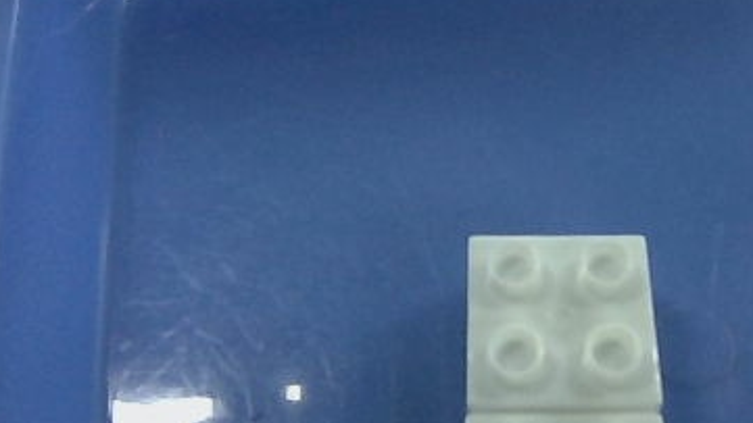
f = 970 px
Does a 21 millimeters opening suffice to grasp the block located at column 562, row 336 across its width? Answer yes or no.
no

